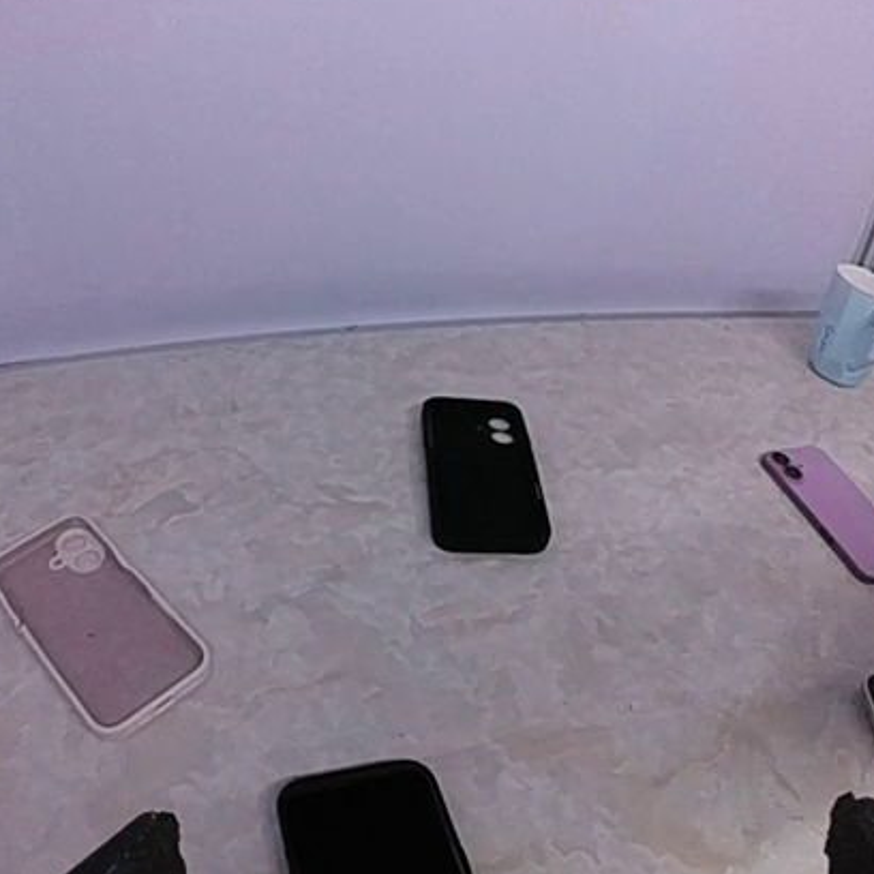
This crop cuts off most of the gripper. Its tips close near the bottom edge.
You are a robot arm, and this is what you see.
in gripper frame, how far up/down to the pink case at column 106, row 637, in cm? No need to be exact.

Shift 15 centimetres down.

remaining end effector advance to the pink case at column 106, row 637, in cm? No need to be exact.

Around 23 centimetres forward.

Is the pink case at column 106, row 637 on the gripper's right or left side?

Hmm, left.

